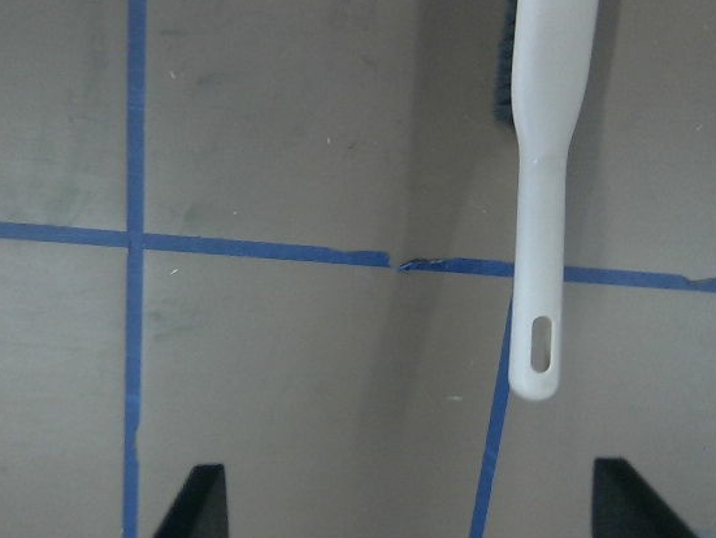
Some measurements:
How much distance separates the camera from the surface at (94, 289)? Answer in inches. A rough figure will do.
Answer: It's 15 in away.
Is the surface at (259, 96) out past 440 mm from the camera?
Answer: No.
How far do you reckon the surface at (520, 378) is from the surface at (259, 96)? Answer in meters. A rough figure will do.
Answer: My estimate is 0.21 m.
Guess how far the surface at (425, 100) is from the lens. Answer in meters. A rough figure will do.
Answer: About 0.35 m.
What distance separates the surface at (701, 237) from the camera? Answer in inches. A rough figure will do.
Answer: 15 in from the camera.
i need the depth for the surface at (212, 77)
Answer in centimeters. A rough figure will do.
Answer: I'd say 34 cm.
